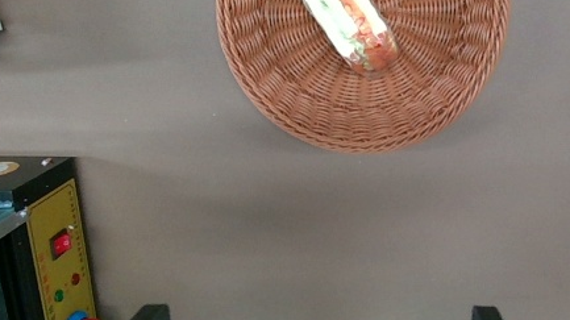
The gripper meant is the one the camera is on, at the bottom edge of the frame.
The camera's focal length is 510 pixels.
Aligning the claw with the round reddish-brown wicker basket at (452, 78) in the tool frame takes 0.11 m to the right and 0.06 m up.
Relative to where the jaws point in the wrist view, the sandwich is 0.13 m up.
Along where the gripper points, the separation between its tips and the sandwich is 0.33 m.
The gripper's remaining advance to be level with the round reddish-brown wicker basket is 0.41 m.
